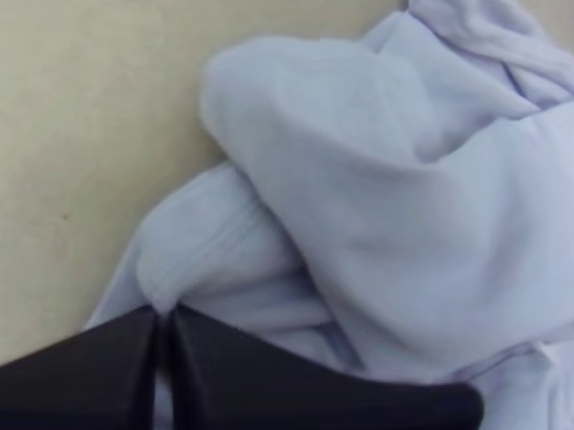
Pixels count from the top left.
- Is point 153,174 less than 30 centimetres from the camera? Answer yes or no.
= yes
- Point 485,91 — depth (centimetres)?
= 21.7
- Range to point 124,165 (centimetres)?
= 15.0
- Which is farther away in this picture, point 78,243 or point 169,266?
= point 78,243
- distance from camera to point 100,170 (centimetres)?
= 14.6
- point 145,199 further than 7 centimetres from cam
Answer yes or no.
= yes
